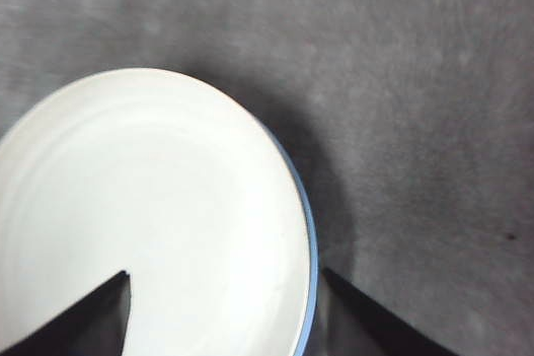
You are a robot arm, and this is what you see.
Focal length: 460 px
Sideways move to line up with the white plate at (x=144, y=227), please. I need it in metres. Format: JSON Use signs: + is right. -> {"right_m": -0.044}
In this image, how far are the gripper's fingertips from the blue plate at (x=307, y=238), in metres? Format: JSON -> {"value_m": 0.081}
How far is the white plate at (x=144, y=227) beyond where the jaws currently end, along the gripper axis, in metres? Format: JSON -> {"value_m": 0.125}
